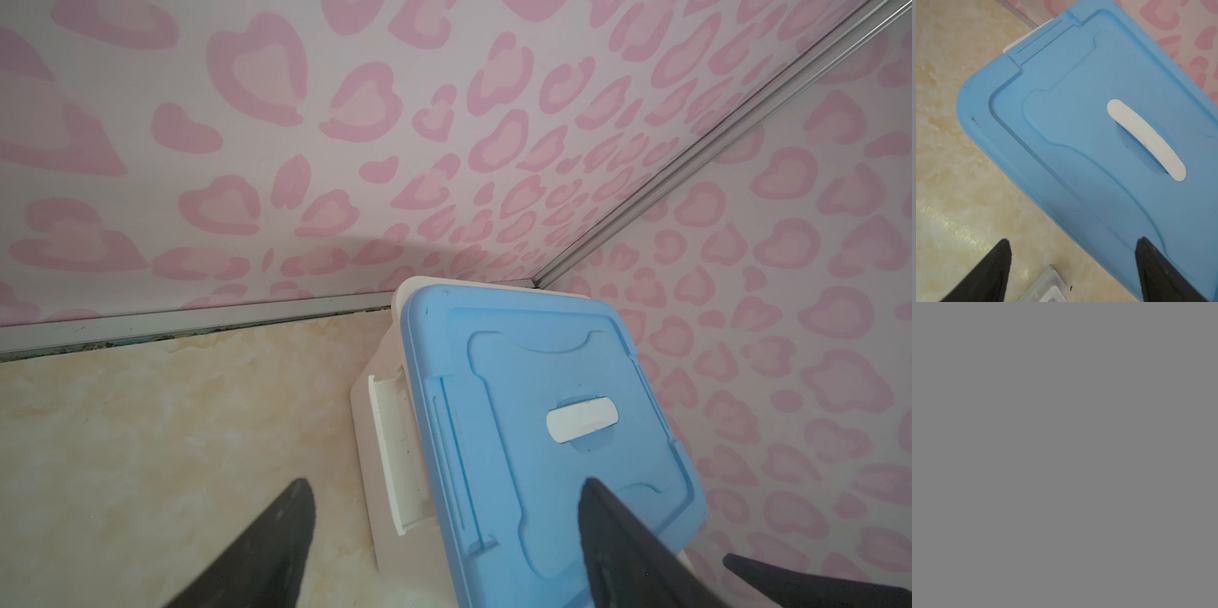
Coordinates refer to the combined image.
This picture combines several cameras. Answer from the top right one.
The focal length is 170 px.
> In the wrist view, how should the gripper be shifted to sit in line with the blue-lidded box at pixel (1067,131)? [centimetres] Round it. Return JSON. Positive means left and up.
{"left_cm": 0, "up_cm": 3}
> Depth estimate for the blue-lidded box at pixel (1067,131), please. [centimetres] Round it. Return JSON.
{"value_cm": 16}
